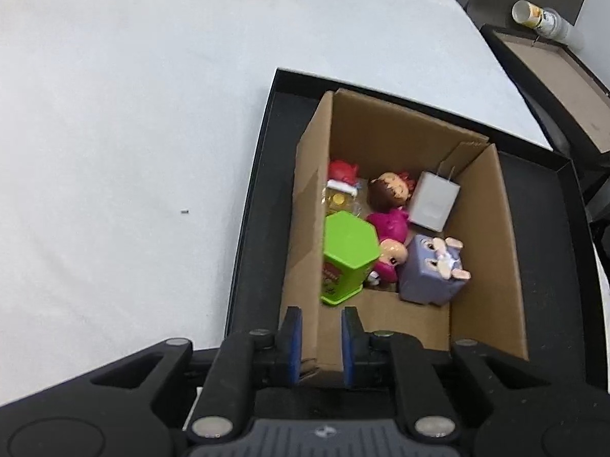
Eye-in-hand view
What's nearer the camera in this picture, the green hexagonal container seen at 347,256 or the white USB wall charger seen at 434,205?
green hexagonal container

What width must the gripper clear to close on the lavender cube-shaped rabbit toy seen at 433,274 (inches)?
2.0

